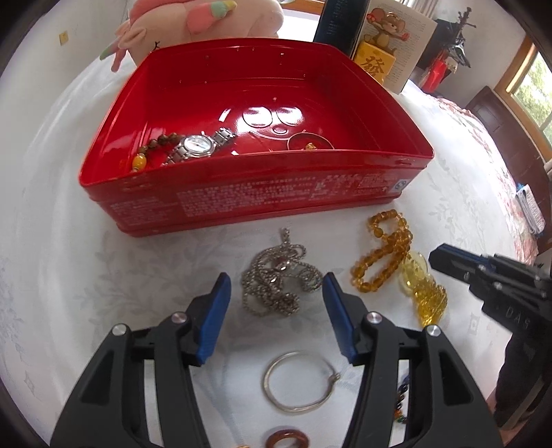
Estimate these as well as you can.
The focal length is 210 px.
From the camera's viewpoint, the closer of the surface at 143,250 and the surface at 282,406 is the surface at 282,406.
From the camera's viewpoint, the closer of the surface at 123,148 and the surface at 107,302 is the surface at 107,302.
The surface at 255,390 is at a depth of 10.6 cm.
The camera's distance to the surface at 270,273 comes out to 14.1 cm.
